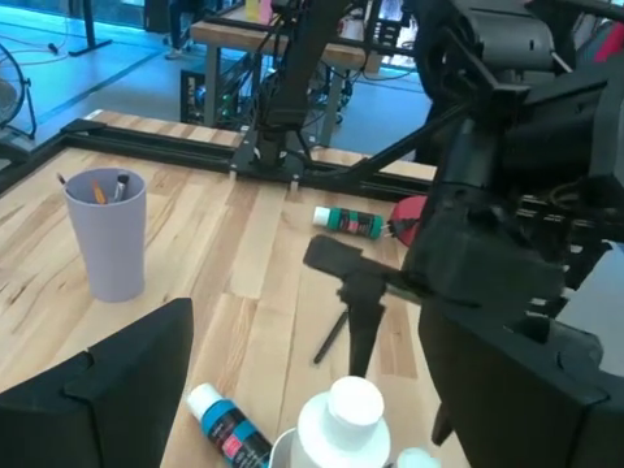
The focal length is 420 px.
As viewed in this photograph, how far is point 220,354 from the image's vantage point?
416 mm

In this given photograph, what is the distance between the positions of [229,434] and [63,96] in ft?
11.19

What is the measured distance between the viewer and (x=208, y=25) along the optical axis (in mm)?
1876

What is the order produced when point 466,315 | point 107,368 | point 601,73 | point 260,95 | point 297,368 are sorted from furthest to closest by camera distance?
point 260,95, point 297,368, point 601,73, point 466,315, point 107,368

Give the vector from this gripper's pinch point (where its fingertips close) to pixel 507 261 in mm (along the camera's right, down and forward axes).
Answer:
(94, -6, 104)

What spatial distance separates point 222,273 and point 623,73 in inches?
16.54

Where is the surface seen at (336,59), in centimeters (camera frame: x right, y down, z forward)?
(9.9, -74.9, 182.1)

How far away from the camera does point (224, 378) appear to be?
0.39 m

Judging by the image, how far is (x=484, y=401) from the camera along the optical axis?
0.08 meters

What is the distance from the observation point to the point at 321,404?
0.769ft

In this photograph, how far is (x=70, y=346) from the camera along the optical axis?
388 millimetres

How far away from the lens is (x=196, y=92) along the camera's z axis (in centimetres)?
254.7

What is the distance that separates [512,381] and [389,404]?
14.09 inches

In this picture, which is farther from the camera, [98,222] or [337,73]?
[337,73]

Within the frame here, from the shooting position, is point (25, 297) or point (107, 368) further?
point (25, 297)

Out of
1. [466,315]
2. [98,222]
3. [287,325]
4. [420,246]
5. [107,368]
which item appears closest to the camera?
[107,368]

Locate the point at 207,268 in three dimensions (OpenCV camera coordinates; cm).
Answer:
(-13.2, 4.3, 51.8)

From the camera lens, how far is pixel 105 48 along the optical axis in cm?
421.6

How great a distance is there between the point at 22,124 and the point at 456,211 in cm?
303.8

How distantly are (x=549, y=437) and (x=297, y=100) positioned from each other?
61.4cm

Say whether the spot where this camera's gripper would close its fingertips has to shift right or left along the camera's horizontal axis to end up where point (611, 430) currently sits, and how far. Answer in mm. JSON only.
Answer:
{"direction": "right", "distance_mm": 39}

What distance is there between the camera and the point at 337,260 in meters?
0.26

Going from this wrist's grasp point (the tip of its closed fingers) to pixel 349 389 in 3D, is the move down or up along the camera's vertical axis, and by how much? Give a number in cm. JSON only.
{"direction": "down", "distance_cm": 6.2}

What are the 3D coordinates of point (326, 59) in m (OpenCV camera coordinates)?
(0.061, -0.752, 1.824)

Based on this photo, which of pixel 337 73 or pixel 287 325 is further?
pixel 337 73

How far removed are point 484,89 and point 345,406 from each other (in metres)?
0.19

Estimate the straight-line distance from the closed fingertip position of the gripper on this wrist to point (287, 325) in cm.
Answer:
36.6
